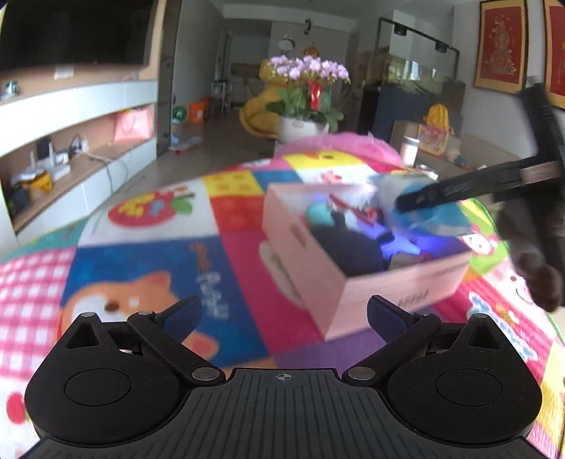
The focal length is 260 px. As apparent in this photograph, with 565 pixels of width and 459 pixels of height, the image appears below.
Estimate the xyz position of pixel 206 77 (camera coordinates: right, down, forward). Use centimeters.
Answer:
(-146.8, -298.7, 430.9)

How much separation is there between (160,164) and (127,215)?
196.8 cm

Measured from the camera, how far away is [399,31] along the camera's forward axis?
1.80m

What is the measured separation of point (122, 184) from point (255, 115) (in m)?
1.07

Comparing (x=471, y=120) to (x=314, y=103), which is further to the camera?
(x=471, y=120)

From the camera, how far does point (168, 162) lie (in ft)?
6.94

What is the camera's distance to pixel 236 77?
501.4 cm

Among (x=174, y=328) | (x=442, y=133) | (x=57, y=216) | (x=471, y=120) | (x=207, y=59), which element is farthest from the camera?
(x=207, y=59)

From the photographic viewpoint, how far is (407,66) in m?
2.12

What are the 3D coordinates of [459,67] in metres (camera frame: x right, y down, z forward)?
(1.887, -1.774, 1.930)

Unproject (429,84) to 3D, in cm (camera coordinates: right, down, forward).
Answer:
(153.7, -156.4, 214.9)

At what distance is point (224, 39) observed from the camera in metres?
4.60

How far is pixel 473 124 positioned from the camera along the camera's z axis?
1871mm

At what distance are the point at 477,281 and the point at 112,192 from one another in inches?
72.87

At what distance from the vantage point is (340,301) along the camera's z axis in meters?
0.20

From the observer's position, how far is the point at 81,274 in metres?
0.23

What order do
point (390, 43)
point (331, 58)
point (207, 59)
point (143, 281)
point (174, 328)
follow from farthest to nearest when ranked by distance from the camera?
point (331, 58)
point (207, 59)
point (390, 43)
point (143, 281)
point (174, 328)

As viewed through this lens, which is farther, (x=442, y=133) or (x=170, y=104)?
(x=170, y=104)

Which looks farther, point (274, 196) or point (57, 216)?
point (57, 216)

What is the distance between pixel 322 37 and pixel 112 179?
16.860 ft

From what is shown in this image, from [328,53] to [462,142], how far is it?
4.00m

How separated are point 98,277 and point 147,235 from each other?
9.2cm

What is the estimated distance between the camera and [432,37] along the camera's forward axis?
182.1 cm
